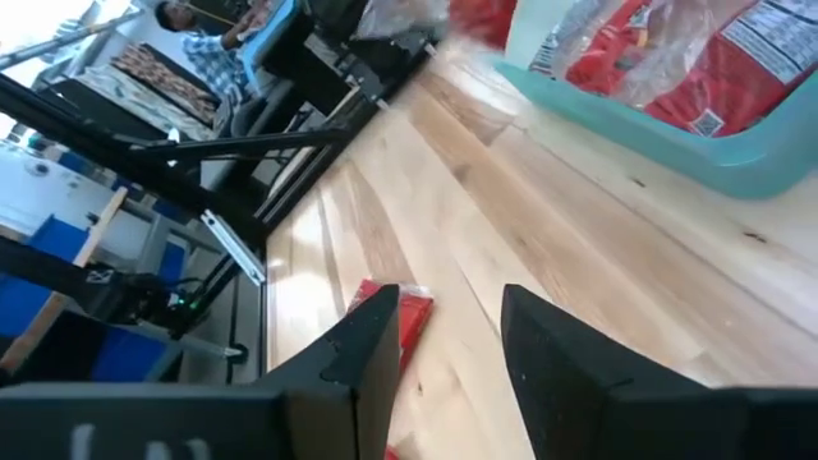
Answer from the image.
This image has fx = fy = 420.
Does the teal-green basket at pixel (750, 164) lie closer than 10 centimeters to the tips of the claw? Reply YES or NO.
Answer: NO.
